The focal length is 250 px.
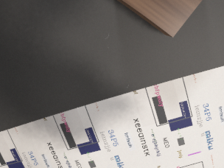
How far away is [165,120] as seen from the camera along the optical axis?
0.207 metres

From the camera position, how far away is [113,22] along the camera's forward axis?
194 mm

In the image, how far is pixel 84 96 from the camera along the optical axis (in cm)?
21.0

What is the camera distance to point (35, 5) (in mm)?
198
